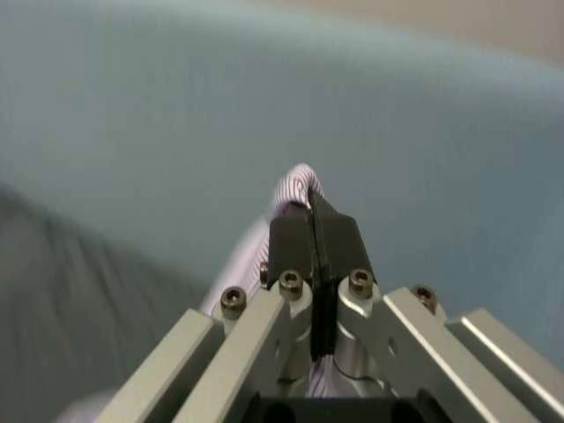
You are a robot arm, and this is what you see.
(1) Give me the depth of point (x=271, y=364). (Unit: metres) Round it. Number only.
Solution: 0.08
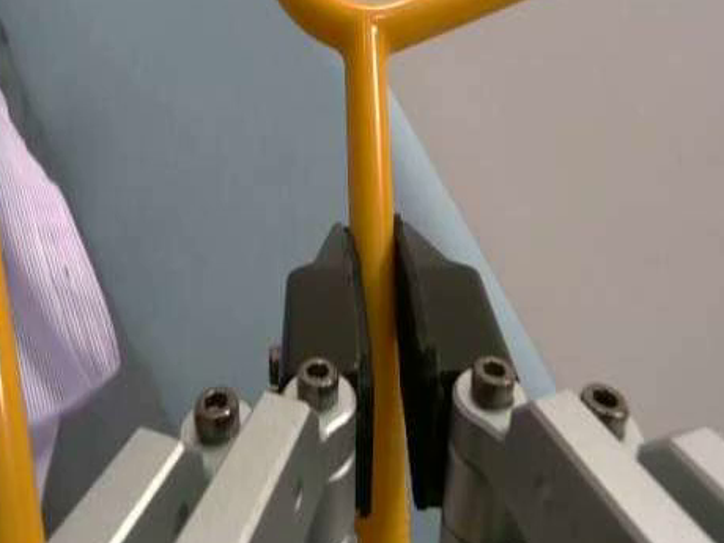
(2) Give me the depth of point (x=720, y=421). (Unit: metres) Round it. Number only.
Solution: 0.52
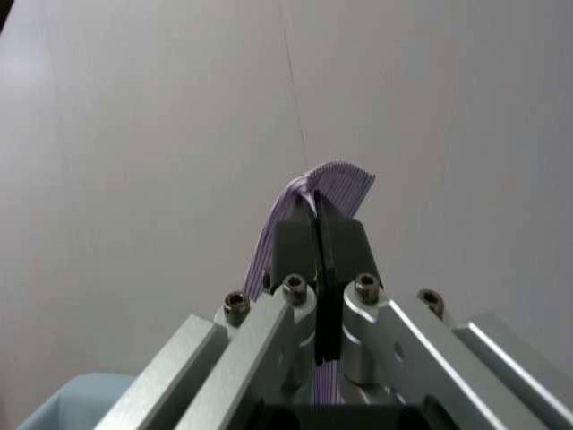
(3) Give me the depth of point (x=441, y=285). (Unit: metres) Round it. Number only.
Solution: 0.40
